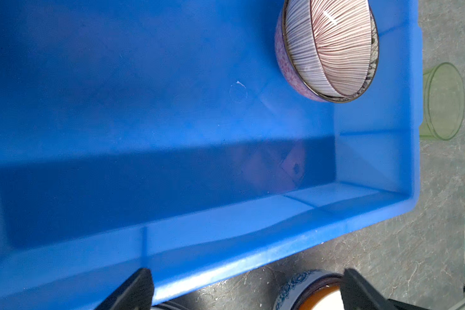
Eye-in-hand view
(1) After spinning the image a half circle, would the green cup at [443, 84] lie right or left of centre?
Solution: left
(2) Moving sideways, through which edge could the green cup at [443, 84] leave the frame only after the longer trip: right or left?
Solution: left
